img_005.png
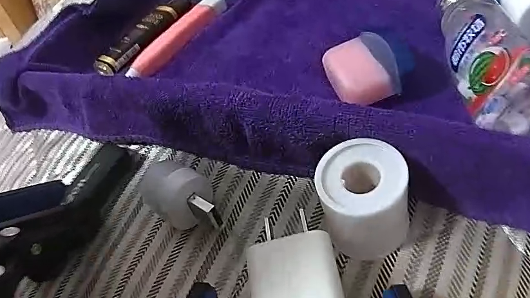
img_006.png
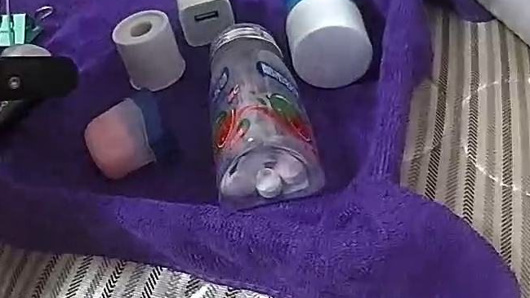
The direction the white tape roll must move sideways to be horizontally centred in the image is right.
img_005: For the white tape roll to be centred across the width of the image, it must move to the left.
